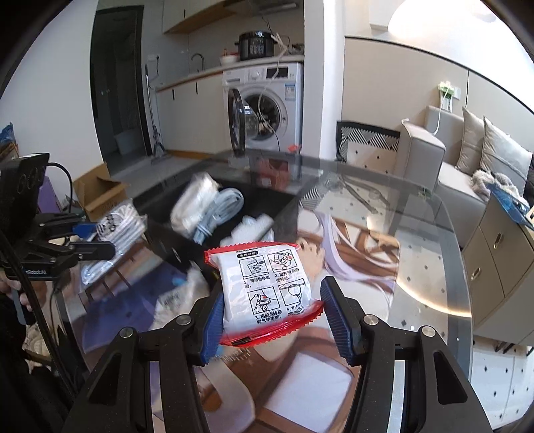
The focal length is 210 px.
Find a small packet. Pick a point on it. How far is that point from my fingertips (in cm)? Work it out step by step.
Where the fingertips would meet: at (278, 287), depth ≈ 12.9 cm
Small packet: at (269, 301), depth ≈ 9.8 cm
Ahead = object depth - fingertip depth = 9.8 - 12.9 = -3.1 cm
Right of the fingertips ≈ -0.5 cm
Down from the fingertips ≈ -0.1 cm
Straight-line distance = sqrt(ahead^2 + right^2 + down^2) = sqrt((-3.1)^2 + (-0.5)^2 + (-0.1)^2) = 3.1 cm
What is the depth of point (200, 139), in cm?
176.5
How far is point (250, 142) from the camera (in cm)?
138.5
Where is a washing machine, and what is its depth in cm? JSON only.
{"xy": [279, 85], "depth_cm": 103.6}
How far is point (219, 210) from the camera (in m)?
0.255
